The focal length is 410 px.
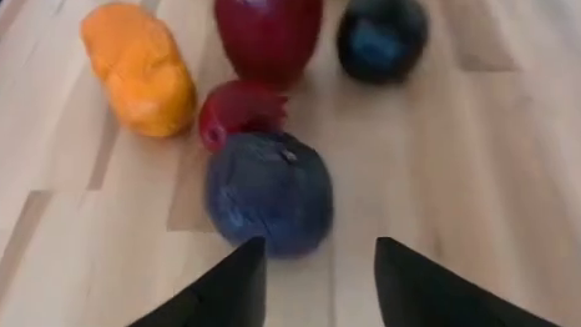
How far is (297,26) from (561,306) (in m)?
0.187

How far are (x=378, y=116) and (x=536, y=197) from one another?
0.317 ft

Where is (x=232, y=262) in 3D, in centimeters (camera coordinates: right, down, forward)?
(-1.3, 2.1, 8.7)

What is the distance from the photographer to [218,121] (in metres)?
0.206

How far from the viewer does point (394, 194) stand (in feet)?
0.721

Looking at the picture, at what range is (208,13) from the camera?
1.048ft

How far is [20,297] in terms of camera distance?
0.646 ft

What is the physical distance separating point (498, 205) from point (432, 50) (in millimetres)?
121

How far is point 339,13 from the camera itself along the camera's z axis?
311 millimetres

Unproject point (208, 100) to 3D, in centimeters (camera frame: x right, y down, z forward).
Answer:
(-4.3, -3.3, 21.4)

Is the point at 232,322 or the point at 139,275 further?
the point at 139,275

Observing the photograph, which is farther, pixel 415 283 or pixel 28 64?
pixel 28 64

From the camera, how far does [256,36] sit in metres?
0.223

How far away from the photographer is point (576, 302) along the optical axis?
182 millimetres

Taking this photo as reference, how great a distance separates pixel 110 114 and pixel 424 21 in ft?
0.664

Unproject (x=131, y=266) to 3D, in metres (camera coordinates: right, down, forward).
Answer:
(-0.081, 0.053, 0.203)

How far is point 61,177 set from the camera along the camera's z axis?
0.238 metres

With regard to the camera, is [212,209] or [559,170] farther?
[559,170]

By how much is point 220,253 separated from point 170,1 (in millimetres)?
224

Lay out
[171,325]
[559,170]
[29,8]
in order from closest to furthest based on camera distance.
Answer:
[171,325] < [559,170] < [29,8]

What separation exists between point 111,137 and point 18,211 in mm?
66

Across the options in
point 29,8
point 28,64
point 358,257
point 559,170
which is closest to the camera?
point 358,257

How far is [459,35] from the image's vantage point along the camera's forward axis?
0.950 ft
